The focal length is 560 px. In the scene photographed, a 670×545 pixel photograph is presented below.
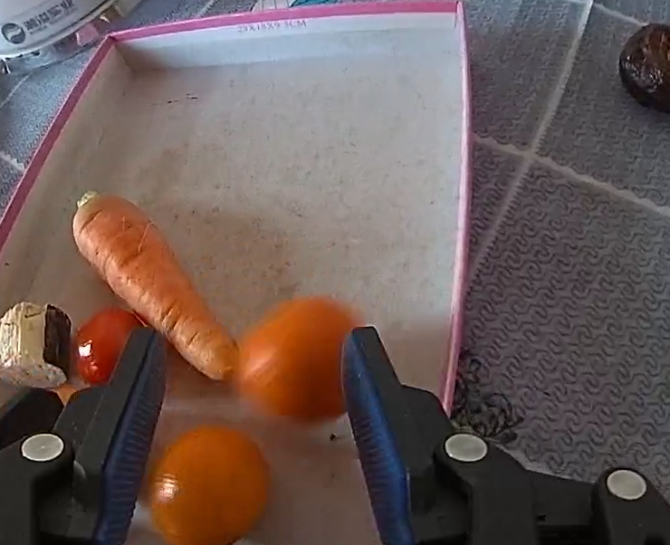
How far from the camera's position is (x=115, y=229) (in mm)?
195

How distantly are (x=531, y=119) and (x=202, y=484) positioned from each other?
0.593ft

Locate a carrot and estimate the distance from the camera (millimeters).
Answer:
[148, 277], 186 millimeters

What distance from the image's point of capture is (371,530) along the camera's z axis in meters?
0.16

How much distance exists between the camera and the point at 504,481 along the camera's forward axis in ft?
0.25

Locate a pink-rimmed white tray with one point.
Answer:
(457, 153)

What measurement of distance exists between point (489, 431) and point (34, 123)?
11.24 inches

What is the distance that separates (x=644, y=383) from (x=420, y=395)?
0.345 ft

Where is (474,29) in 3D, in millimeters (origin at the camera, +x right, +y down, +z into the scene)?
(70, -113, 244)

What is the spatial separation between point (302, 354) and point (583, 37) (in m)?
0.19

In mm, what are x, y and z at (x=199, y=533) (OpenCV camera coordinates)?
(-35, 74, 141)

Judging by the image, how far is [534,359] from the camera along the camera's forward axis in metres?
0.17

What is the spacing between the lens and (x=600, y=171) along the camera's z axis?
0.644 feet

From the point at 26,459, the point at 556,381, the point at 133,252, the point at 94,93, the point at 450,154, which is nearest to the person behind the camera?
the point at 26,459

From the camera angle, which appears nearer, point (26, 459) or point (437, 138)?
point (26, 459)

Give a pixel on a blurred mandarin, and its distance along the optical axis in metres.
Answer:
(297, 368), 0.154 metres

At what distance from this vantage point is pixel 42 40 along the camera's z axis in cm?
30.3

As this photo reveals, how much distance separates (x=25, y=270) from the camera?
222mm

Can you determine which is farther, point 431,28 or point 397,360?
point 431,28

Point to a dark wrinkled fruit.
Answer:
(665, 71)

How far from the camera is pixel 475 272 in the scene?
0.621ft
